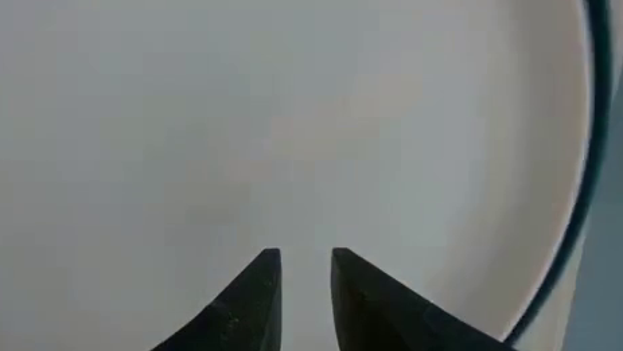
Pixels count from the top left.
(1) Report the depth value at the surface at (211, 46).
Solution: approx. 184 mm
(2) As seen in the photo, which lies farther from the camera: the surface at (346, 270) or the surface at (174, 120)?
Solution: the surface at (174, 120)
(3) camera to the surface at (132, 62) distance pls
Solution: approx. 172 mm
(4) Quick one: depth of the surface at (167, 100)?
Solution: approx. 178 mm
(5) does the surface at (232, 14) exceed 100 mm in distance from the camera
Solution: yes
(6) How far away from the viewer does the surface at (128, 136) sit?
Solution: approx. 171 mm
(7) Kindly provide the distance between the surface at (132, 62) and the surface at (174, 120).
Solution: approx. 28 mm
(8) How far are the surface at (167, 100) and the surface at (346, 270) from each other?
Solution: approx. 120 mm
